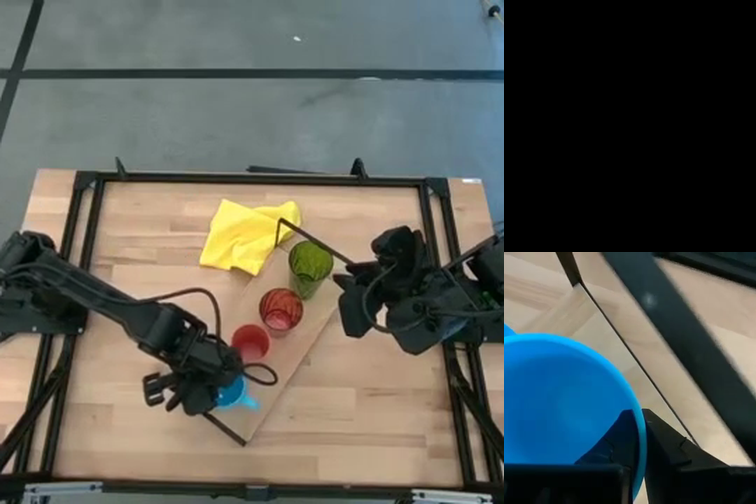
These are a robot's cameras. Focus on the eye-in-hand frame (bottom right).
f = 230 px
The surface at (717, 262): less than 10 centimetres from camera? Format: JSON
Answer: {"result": false}
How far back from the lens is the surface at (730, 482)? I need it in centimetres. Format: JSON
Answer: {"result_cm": 3.6}
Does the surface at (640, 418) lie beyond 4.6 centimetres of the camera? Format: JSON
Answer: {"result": true}
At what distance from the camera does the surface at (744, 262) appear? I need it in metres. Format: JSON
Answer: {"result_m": 0.239}
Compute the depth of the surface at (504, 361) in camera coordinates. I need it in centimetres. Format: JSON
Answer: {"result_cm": 9.6}
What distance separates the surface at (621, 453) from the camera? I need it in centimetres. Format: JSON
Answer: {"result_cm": 6.3}
